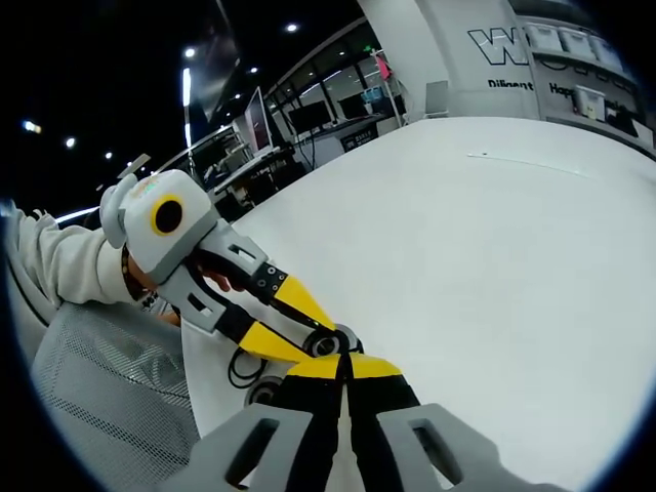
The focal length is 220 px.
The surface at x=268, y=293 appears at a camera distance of 5.6 inches.
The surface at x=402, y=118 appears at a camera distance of 83.7 inches.
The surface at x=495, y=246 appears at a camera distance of 6.4 inches.
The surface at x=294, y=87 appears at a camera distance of 144.3 inches.
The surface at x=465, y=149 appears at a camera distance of 14.9 inches.
